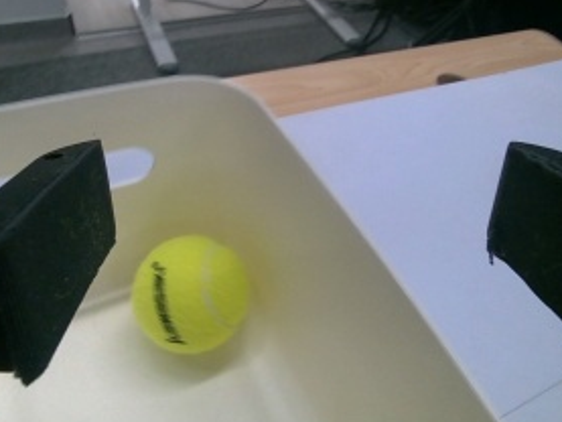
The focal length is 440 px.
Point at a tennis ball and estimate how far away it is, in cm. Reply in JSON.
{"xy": [191, 287], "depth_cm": 23.7}
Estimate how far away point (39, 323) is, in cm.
7.0
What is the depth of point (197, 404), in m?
0.254
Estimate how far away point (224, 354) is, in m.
0.272
